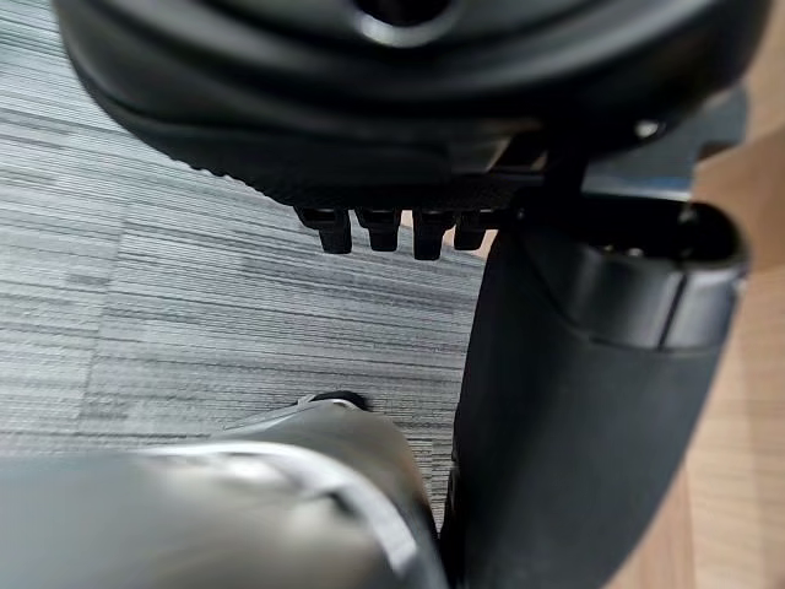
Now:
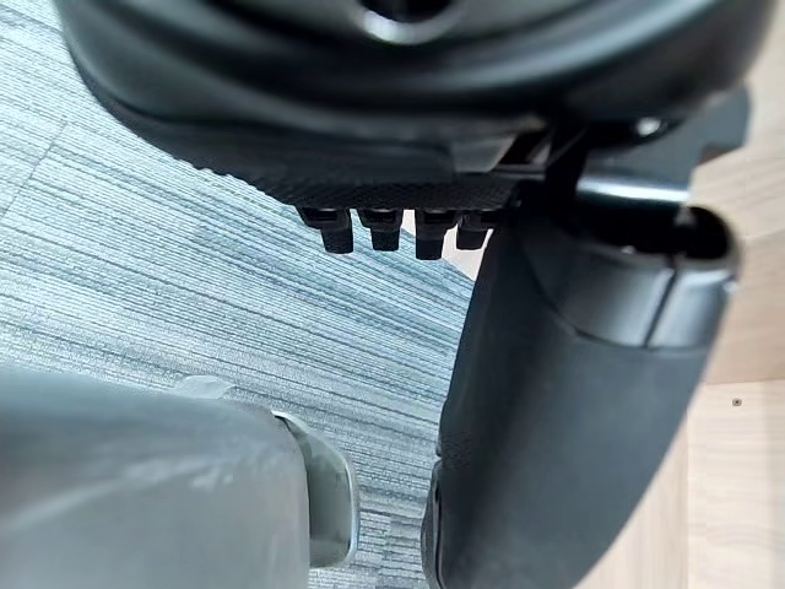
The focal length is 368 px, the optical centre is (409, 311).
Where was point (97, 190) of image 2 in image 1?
[166, 249]
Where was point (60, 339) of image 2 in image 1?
[175, 361]
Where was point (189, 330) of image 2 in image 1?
[257, 336]
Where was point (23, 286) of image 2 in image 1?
[138, 332]
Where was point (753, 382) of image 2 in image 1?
hidden
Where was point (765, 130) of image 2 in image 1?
hidden
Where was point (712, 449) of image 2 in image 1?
hidden
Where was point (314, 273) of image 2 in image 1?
[335, 272]
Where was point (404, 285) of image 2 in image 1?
[408, 265]
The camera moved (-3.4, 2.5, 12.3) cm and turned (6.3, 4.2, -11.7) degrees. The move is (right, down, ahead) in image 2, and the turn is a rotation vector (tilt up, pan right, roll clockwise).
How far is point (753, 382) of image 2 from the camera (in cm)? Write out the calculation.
Match in image 1: hidden, so can't triangulate
Depth by eye ≈ 55.1 cm
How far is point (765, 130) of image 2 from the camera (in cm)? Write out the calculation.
Match in image 1: hidden, so can't triangulate
Depth by eye ≈ 24.0 cm
